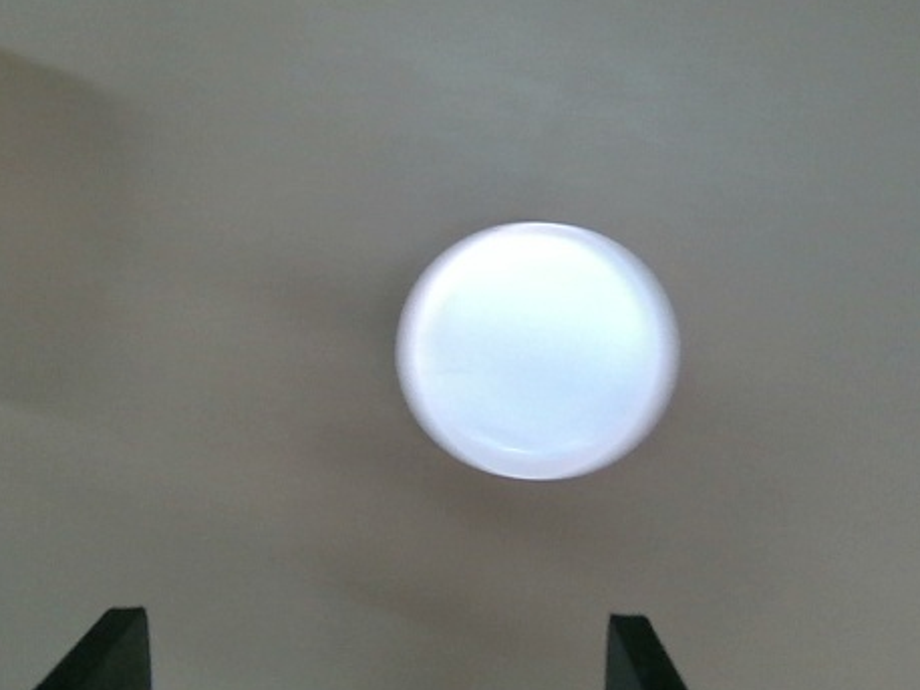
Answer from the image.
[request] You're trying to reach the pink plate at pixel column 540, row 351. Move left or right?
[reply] Looks like right.
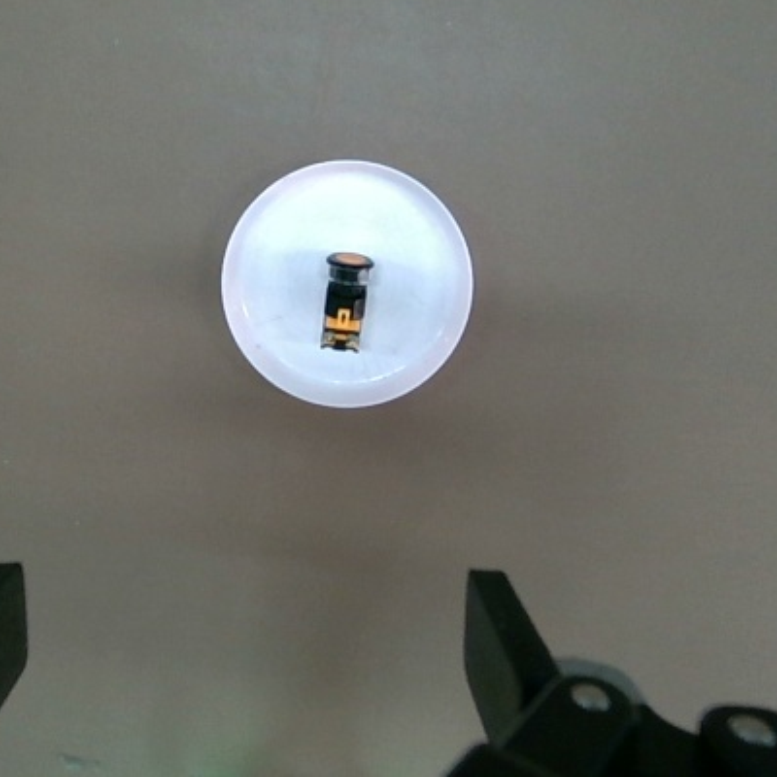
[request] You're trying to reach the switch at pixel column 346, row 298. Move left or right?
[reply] Looks like right.
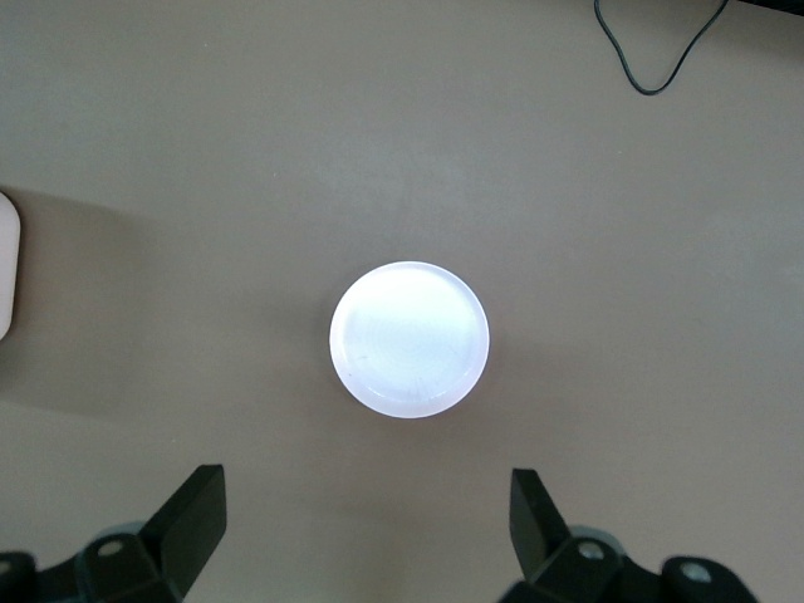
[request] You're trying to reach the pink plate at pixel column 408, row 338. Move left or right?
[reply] Looks like right.
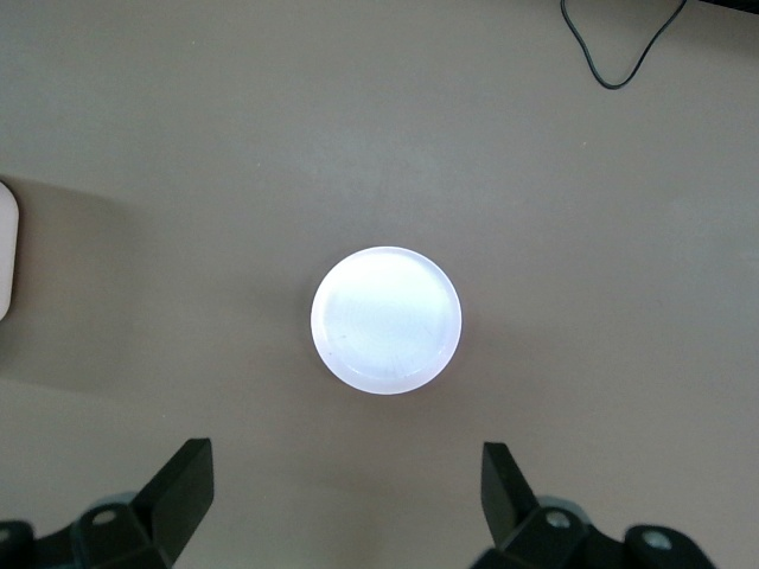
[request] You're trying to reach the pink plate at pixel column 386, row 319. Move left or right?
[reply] Looks like right.
